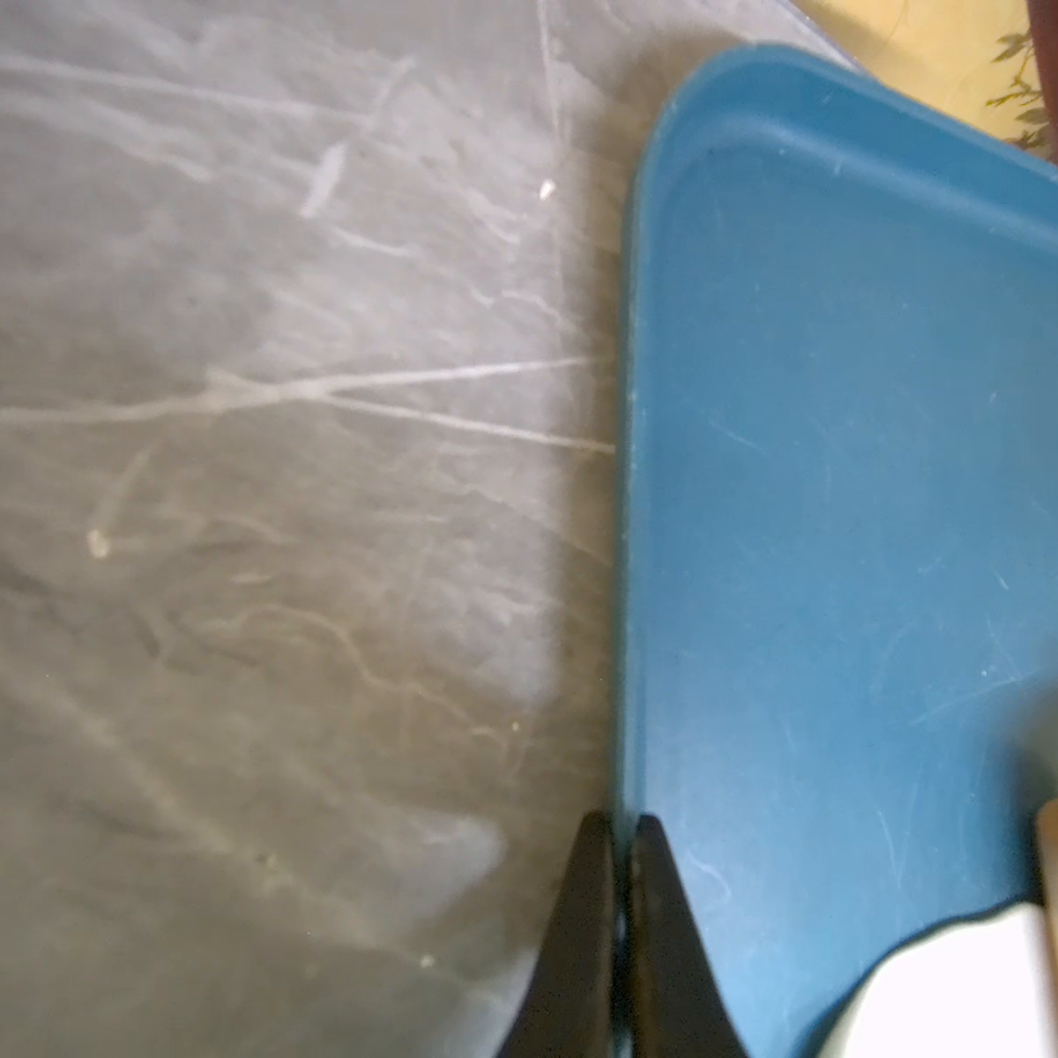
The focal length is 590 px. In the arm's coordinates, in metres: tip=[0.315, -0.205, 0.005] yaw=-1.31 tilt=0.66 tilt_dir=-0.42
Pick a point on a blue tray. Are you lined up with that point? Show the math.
Blue tray: at (967, 567)
Going straight down, the gripper lands at: (608, 842)
Offset right in the image: about 0.089 m
Offset up in the image: about 0.039 m
Image right, in the arm's axes = (cos(yaw), sin(yaw)) = (cos(-1.31), sin(-1.31)) = (0.258, -0.966)
Image up, in the arm's axes = (-sin(yaw), cos(yaw)) = (0.966, 0.258)
Move = offset right * image right + offset up * image up = 0.089 * (0.258, -0.966) + 0.039 * (0.966, 0.258) = (0.061, -0.076) m
Target = tip + move = (0.315, -0.205) + (0.061, -0.076) = (0.376, -0.281) m
Distance to move = sqrt(0.061^2 + (-0.076)^2) = 0.097 m
Lined up (within 0.02 m)? 0.097 >= 0.02, so no
